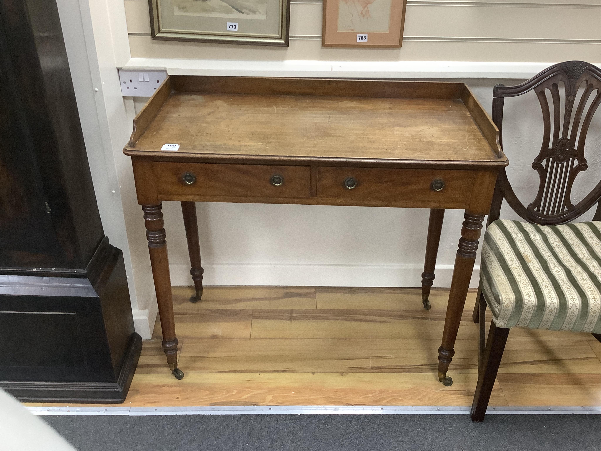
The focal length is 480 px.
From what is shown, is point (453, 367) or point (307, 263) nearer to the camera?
point (453, 367)

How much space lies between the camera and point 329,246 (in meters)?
2.05

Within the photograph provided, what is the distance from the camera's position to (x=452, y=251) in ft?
6.76

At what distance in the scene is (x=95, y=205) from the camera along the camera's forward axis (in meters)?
1.54

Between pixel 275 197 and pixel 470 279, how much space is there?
925mm

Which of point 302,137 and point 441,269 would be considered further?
point 441,269

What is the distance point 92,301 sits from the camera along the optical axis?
1.46 metres

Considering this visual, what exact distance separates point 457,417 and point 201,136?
4.01ft

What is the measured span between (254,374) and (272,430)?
237 millimetres

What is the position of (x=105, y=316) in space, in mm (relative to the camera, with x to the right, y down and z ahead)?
(-616, 287, 1507)

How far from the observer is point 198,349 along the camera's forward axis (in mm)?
1838

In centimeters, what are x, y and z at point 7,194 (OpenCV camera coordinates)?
(-81, -9, 132)

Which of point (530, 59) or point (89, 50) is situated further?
point (530, 59)

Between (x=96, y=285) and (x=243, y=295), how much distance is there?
2.46 ft

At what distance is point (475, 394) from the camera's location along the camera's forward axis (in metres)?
1.57

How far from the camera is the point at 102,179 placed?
1.53 m

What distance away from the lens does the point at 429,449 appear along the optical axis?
1.49 m

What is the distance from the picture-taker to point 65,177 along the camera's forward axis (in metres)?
1.33

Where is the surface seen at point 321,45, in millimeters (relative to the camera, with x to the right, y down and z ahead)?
(71, -618, 1643)

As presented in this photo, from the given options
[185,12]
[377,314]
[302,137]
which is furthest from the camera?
[377,314]

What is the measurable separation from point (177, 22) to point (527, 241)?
1.34 m

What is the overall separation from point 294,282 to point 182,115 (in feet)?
3.19

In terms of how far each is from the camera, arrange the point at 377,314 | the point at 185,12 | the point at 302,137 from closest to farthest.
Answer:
the point at 302,137 → the point at 185,12 → the point at 377,314
